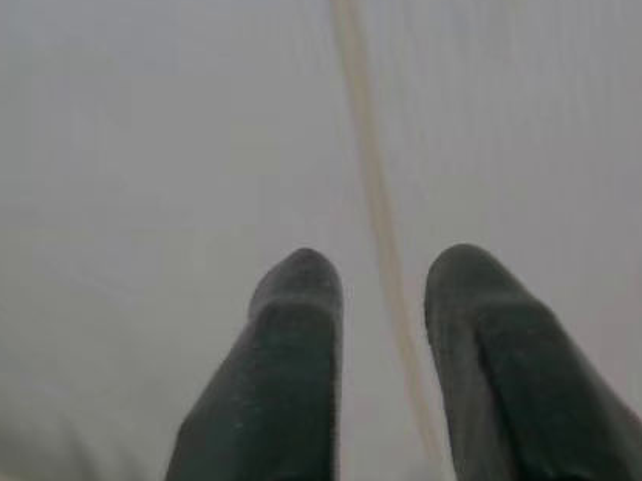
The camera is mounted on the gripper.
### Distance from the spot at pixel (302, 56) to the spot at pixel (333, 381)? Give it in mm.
114 mm

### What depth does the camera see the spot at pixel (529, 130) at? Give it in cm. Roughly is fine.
15 cm

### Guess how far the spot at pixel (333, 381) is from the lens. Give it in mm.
69 mm

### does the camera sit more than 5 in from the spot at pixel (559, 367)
nope

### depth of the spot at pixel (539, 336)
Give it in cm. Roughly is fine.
7 cm

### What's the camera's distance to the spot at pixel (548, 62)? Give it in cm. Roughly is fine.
14 cm

